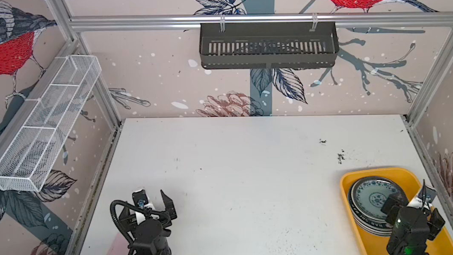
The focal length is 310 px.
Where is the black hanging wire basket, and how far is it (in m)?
(223, 46), 0.955 m
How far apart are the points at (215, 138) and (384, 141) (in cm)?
63.4
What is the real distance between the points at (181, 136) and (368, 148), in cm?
69.7
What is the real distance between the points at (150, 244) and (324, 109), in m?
0.856
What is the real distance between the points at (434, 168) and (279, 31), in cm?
74.8
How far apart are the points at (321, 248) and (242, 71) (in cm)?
64.4
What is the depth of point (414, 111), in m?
1.217
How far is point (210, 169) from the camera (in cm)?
108.4
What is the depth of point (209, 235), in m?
0.917
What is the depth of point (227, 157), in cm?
110.2
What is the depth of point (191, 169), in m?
1.083
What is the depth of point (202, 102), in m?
1.217
